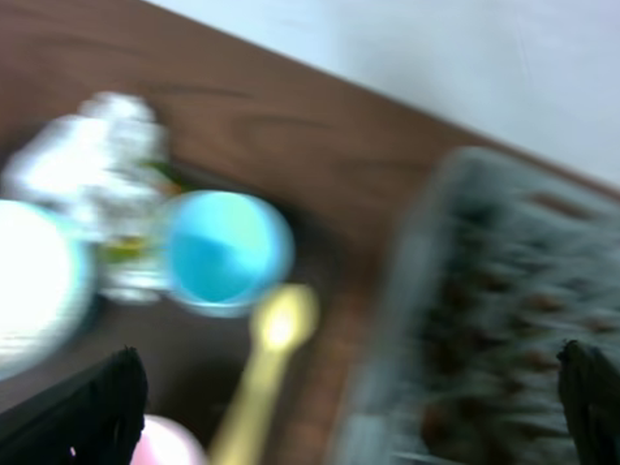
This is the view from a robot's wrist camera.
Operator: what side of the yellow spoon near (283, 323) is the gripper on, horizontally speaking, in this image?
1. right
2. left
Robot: 1. right
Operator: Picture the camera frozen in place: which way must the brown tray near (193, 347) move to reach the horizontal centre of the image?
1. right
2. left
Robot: 1. right
